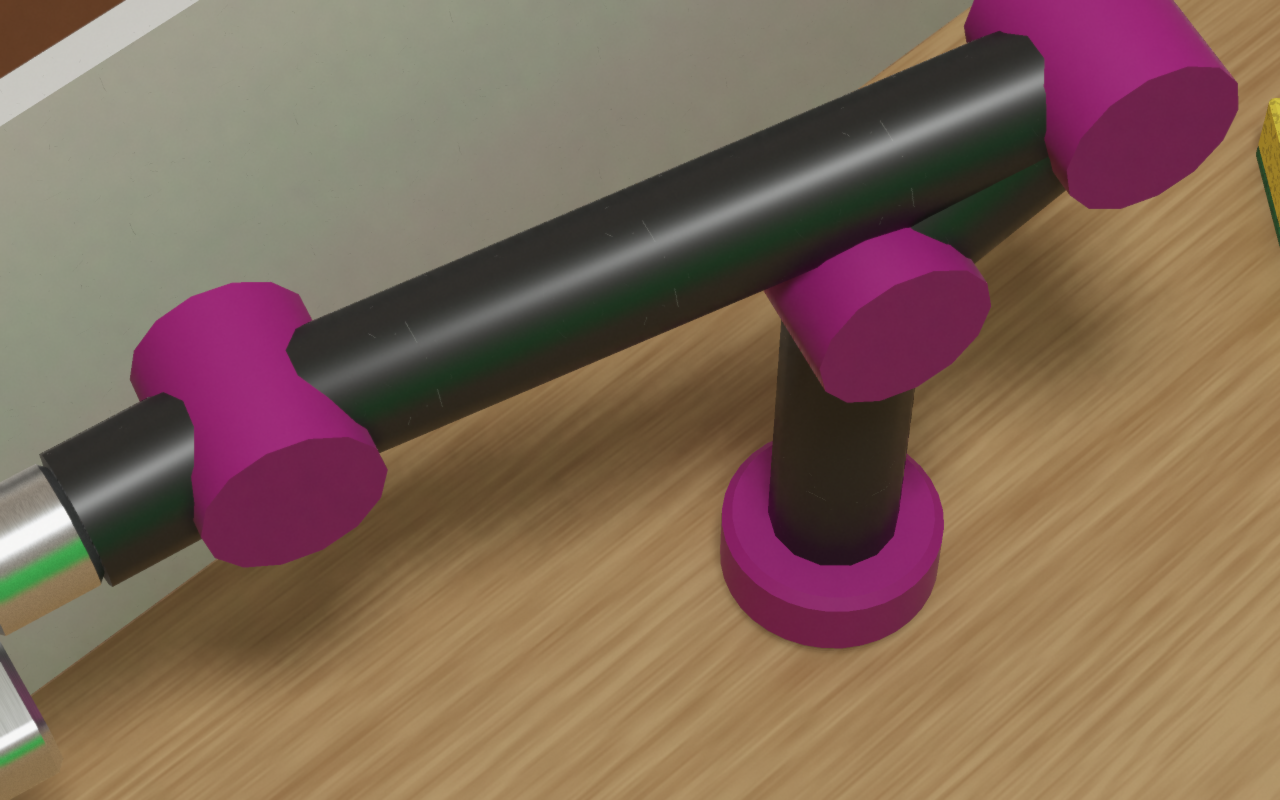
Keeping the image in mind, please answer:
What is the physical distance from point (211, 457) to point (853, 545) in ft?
0.927

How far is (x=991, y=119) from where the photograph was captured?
40.42 inches

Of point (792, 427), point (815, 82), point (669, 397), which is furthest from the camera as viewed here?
point (815, 82)

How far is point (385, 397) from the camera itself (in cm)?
102.8

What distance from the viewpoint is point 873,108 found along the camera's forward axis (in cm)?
103.2

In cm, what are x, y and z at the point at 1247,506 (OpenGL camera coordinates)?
(25.0, -4.4, -125.1)

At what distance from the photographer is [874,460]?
1137mm

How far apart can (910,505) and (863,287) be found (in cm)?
19.2

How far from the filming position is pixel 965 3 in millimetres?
1715

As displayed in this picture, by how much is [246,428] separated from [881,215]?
226mm

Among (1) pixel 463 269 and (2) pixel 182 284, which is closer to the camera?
(1) pixel 463 269

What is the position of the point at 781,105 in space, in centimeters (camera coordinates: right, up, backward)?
(7.6, 15.8, -163.1)

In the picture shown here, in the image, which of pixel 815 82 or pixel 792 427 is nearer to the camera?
pixel 792 427

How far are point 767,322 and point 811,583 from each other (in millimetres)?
160

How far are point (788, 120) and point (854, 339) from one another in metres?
0.078

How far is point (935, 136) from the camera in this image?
102.7 cm

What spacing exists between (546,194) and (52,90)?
36.9 centimetres

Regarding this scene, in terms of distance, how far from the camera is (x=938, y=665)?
1.205 meters

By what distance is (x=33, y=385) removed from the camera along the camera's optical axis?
4.266 ft

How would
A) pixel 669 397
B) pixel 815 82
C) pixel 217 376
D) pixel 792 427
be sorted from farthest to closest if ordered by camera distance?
pixel 815 82 > pixel 669 397 > pixel 792 427 > pixel 217 376

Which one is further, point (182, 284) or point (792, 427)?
point (182, 284)

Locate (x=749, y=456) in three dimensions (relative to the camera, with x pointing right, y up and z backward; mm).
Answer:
(44, -23, -1226)

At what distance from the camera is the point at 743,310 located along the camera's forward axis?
1.310 m
